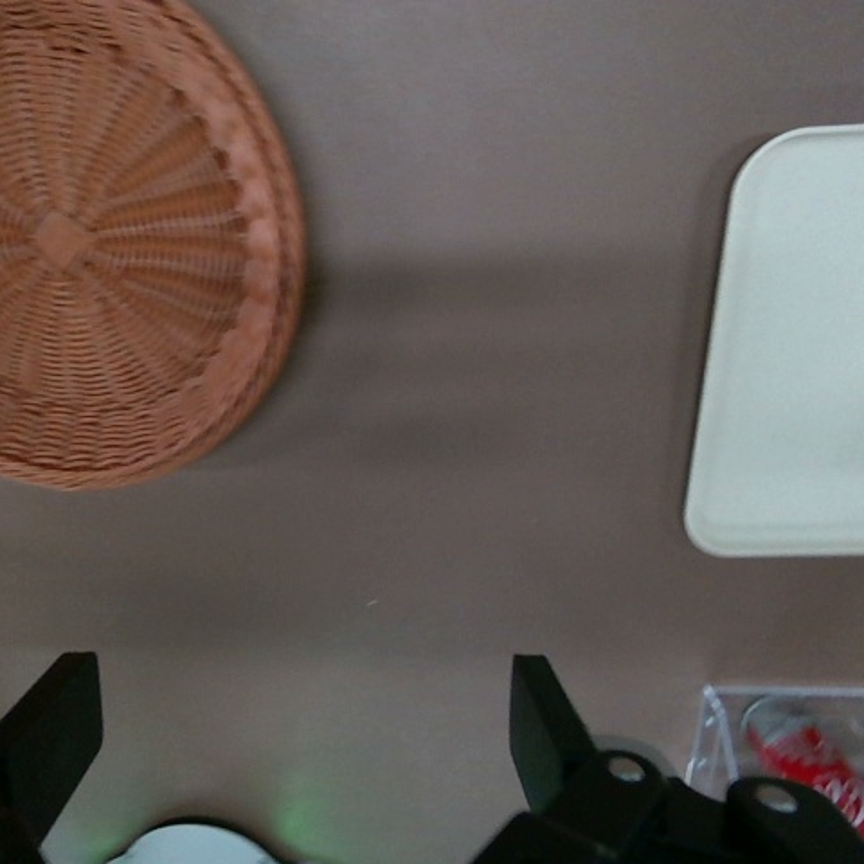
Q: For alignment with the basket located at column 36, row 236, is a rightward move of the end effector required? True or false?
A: false
